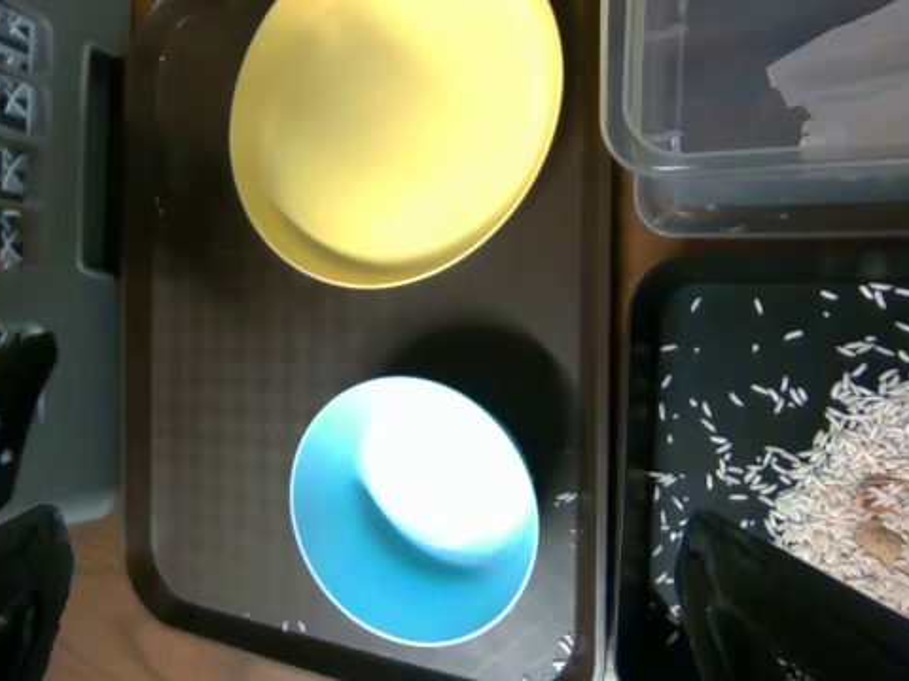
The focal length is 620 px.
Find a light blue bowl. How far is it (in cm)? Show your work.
Position in the image: (415, 511)
Endpoints: (292, 511), (536, 511)
Apparent size = 536 - 292 = 244 px
True size: about 11.7 cm
Depth = focal length * true size / apparent size = 620 * 11.7 / 244 = 29.7 cm
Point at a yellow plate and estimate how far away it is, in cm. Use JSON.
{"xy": [398, 97], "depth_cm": 32.6}
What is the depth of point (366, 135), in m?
0.335
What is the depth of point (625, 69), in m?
0.183
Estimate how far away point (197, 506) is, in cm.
39.3
